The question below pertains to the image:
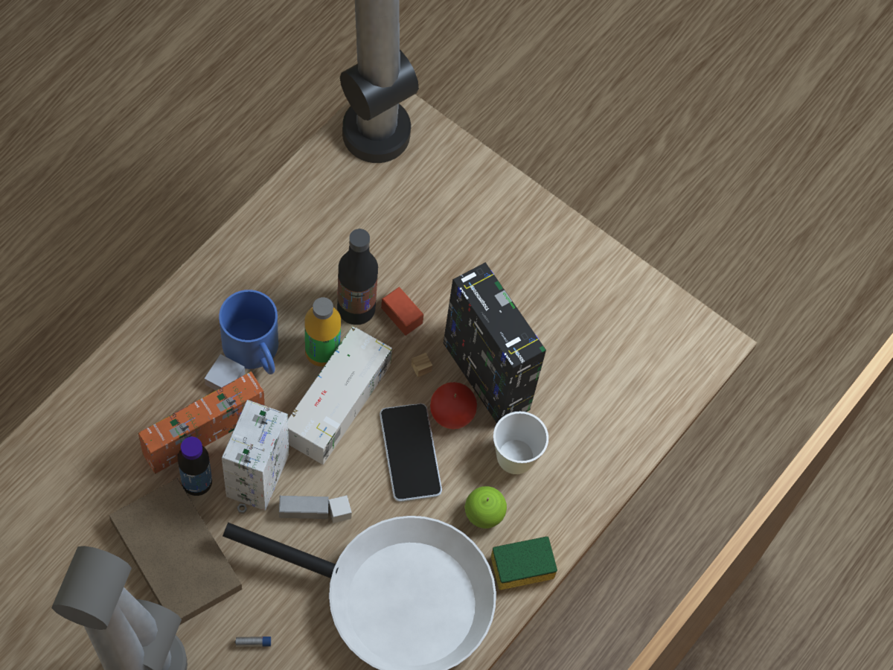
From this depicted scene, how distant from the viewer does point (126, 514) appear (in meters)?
2.706

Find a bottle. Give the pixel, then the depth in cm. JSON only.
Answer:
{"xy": [321, 331], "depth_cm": 275.4}

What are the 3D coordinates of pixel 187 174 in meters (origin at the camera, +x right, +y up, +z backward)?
(-0.531, 0.329, -3.802)

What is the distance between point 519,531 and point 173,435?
1.744ft

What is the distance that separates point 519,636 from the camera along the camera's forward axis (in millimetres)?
3429

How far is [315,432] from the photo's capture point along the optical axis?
2741 millimetres

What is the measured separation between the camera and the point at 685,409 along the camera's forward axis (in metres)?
2.866

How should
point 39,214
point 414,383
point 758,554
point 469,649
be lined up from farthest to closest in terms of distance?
point 39,214 → point 758,554 → point 414,383 → point 469,649

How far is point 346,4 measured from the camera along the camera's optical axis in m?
4.007

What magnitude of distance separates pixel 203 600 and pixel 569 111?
1645 millimetres

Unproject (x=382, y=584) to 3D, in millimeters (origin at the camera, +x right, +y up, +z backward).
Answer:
(-93, -365, -2711)

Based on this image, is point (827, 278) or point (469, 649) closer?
point (469, 649)

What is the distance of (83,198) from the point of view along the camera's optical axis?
12.344 feet

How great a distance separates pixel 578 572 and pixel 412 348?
80.1 cm

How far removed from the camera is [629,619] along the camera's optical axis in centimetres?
345.7

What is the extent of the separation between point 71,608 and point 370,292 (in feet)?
2.371

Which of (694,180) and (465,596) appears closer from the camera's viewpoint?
(465,596)

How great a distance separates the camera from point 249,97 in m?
3.891
